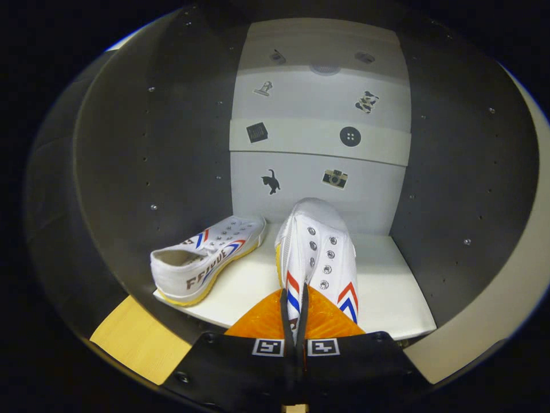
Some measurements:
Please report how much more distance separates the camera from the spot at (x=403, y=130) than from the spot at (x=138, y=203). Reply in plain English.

About 88 millimeters further away.

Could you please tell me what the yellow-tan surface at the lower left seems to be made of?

It looks like it is made of wood or a wood-like material.

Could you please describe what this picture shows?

A wide-angle view from a gripper shows a pair of white shoes with red and blue stripes on a white surface, in front of a pale panel decorated with stickers and flanked by dark walls.

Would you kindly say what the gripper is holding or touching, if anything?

It appears to be gripping a white shoe.

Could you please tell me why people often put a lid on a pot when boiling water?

A lid traps heat and steam, so the water comes to a boil faster.

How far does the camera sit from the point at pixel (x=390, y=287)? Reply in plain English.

Depth: 192 millimeters.

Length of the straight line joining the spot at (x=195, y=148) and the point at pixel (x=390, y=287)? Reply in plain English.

Estimated: 355 millimeters.

